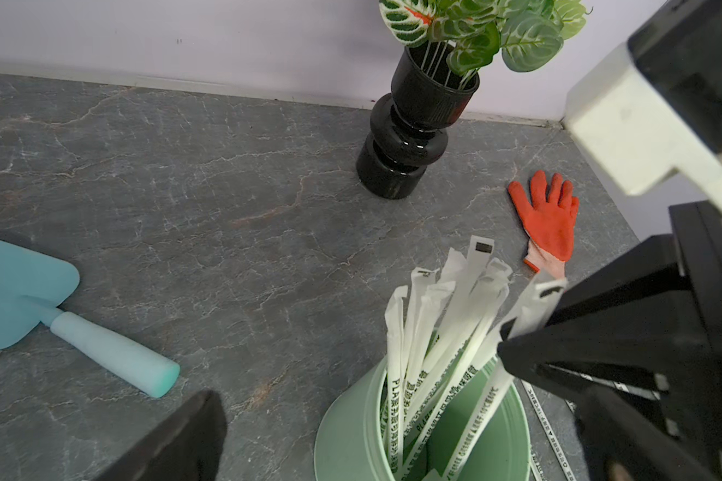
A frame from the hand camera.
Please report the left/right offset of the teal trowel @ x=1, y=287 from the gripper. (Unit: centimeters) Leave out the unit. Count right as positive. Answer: -31.3
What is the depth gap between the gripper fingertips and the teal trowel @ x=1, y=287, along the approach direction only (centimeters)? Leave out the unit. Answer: 17.1
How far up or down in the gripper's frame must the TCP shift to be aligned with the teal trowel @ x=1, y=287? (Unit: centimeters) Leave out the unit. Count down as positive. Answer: 10.1
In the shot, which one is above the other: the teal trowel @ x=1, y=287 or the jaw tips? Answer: the teal trowel @ x=1, y=287
